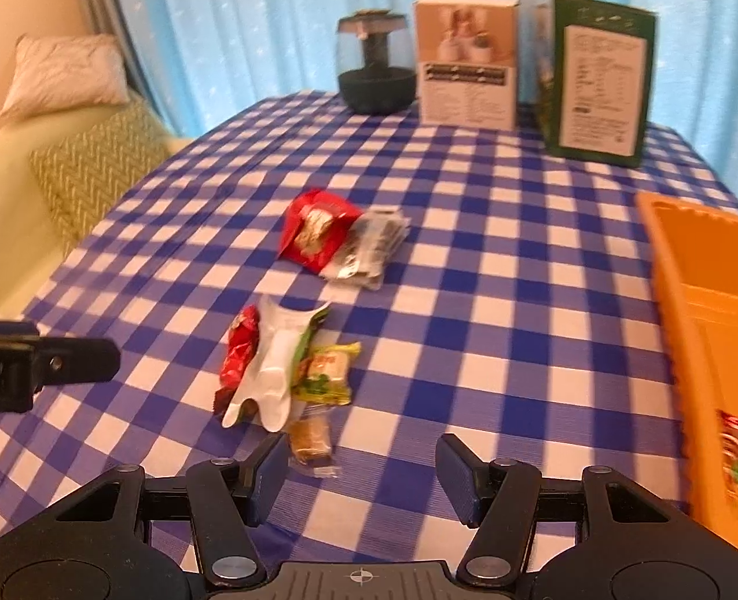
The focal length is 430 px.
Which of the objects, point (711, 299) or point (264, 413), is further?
point (711, 299)

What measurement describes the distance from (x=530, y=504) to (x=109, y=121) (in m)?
1.434

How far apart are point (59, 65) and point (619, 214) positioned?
1.526 meters

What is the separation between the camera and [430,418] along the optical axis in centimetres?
23.7

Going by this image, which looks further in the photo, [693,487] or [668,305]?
[668,305]

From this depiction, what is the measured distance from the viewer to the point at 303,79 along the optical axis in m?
1.023

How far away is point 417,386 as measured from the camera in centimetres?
25.5

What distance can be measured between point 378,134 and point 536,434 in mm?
465

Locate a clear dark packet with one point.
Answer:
(365, 248)

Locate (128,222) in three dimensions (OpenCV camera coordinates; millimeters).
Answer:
(-287, -99, 459)

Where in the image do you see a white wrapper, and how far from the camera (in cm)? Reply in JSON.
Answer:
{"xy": [275, 367], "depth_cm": 24.6}

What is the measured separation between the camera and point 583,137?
0.447 meters

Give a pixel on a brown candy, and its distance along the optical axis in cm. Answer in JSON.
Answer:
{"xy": [311, 439], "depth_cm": 22.0}

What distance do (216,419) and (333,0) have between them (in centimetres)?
95.1

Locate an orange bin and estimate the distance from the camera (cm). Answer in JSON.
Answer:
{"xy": [709, 309], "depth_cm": 27.1}

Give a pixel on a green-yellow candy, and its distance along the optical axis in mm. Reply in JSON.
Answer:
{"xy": [327, 373], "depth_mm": 254}

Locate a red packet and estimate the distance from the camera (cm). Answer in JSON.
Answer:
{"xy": [313, 228], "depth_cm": 33.8}

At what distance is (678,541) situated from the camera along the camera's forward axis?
0.167 feet

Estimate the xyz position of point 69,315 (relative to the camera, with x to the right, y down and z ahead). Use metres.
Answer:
(-0.287, 0.008, 0.344)

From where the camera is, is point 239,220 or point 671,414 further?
point 239,220

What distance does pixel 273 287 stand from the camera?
0.338m

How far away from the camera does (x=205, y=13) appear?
1.006m

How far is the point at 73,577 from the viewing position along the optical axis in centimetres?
4.2
